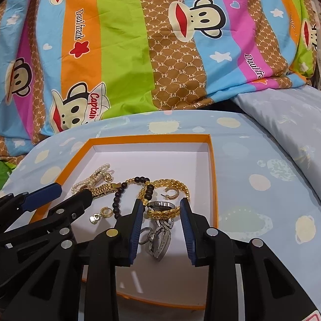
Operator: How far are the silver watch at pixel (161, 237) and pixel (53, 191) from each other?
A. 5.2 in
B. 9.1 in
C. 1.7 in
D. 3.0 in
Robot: A. 5.2 in
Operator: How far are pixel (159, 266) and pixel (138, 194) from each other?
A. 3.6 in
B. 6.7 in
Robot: A. 3.6 in
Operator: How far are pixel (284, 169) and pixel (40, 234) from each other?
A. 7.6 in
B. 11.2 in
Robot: B. 11.2 in
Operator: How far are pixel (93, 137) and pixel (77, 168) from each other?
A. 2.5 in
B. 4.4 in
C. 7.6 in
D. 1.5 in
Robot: B. 4.4 in
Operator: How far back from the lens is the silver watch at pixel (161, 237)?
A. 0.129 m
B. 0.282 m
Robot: A. 0.129 m
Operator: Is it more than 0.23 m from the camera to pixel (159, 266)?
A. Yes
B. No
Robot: B. No
